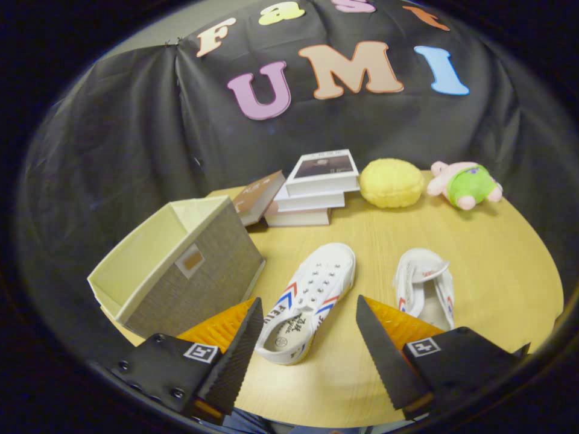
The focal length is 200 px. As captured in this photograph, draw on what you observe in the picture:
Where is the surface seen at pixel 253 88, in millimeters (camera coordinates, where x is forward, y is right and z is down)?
(771, -202, -726)

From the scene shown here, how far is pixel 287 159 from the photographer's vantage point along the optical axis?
94.9 cm

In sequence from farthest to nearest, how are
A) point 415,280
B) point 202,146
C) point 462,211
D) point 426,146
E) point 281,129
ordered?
point 202,146 → point 281,129 → point 426,146 → point 462,211 → point 415,280

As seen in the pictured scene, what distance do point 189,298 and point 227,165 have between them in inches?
39.10

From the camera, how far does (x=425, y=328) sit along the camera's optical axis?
0.07 meters

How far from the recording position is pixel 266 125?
87.5 centimetres

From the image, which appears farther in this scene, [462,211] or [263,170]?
[263,170]

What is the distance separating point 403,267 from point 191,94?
1327 mm

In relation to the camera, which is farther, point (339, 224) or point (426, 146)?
point (426, 146)

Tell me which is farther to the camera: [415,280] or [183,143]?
[183,143]

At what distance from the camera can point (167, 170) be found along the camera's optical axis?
90.2 centimetres

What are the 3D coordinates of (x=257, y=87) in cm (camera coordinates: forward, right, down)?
(75.9, -18.0, -72.8)

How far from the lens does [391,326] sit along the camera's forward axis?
3.38 inches

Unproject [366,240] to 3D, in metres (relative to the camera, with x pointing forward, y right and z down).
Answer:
(0.376, 0.155, 0.055)

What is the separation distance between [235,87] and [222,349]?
113.5 centimetres

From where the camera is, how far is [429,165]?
0.68 meters

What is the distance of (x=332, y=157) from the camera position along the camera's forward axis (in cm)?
59.1

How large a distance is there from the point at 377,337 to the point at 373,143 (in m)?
0.86

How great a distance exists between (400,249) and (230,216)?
1.028 feet

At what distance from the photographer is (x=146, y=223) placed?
0.34 metres

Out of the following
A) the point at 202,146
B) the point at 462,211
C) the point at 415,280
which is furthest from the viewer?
the point at 202,146

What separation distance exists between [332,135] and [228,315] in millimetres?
879

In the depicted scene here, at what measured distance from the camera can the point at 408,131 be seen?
647 millimetres
